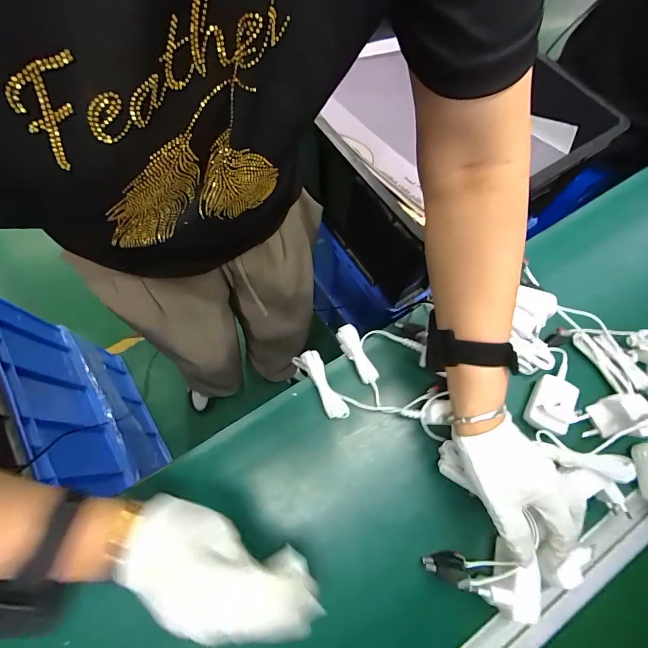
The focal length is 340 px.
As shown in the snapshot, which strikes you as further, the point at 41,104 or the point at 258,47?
the point at 258,47

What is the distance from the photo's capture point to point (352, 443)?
38.7cm

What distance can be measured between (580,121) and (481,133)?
515mm

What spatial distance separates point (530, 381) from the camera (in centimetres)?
40.4

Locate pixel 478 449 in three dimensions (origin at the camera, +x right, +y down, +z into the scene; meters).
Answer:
(0.137, 0.112, 0.298)

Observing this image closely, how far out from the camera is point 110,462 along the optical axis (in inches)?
30.56

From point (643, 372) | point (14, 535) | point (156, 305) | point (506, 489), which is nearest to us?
point (14, 535)

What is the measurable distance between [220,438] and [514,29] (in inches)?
16.83

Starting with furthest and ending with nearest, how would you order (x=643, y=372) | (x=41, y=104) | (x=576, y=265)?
(x=576, y=265) → (x=643, y=372) → (x=41, y=104)

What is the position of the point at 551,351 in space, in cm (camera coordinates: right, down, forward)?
(27.7, 3.3, 40.9)

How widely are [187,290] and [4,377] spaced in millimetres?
393

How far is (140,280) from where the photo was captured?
483mm

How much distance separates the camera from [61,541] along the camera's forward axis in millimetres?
231

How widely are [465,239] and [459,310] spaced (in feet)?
0.200

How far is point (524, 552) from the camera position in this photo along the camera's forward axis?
283mm

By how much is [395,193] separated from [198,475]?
444 mm

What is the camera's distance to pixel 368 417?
1.293ft

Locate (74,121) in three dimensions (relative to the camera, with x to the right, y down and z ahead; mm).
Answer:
(-115, -93, 155)

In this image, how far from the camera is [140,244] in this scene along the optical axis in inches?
11.82

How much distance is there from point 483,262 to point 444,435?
0.199 meters

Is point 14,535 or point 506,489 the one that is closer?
point 14,535

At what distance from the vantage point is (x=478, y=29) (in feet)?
0.614
